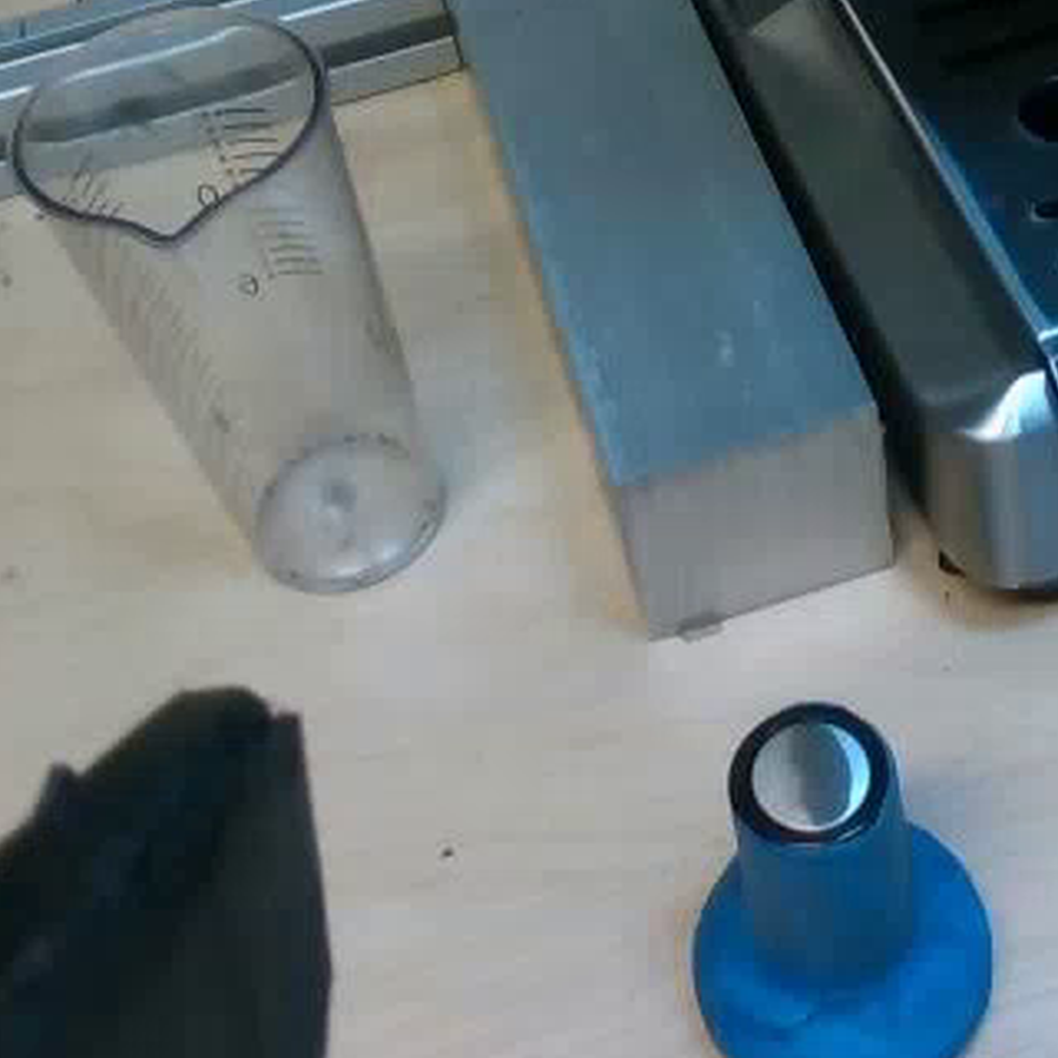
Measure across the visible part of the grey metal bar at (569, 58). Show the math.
True size ≈ 5.0 cm
Edge pixels: (477, 89), (697, 17)
Apparent size = √((697 − 477)² + (89 − 17)²) = 231 px
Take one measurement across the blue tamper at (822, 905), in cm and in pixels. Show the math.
True size ≈ 4.7 cm
Edge pixels: (718, 882), (992, 944)
Apparent size = √((992 − 718)² + (944 − 882)²) = 281 px
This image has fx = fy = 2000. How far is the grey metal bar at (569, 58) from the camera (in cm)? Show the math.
Depth = focal length × true size / apparent size = 2000 × 5.0 / 231 = 43.3 cm
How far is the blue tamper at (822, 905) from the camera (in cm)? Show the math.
Depth = focal length × true size / apparent size = 2000 × 4.7 / 281 = 33.5 cm
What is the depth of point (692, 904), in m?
0.36
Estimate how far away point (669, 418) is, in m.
0.36
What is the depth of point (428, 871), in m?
0.37
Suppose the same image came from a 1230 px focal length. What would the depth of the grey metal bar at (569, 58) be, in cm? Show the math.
Depth = focal length × true size / apparent size = 1230 × 5.0 / 231 = 26.6 cm
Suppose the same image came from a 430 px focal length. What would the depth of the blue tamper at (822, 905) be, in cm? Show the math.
Depth = focal length × true size / apparent size = 430 × 4.7 / 281 = 7.2 cm
